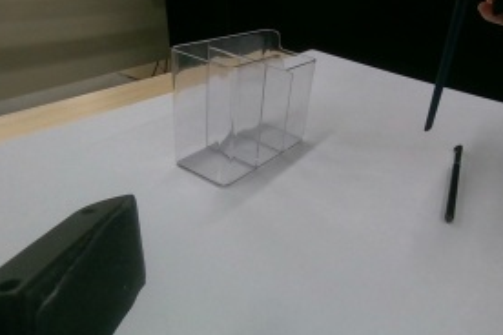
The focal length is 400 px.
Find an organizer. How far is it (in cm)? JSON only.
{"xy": [243, 79], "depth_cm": 29.0}
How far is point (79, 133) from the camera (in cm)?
37.0
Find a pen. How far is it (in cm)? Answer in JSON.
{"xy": [458, 150], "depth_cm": 42.6}
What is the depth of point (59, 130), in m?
0.372
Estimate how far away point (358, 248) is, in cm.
28.2
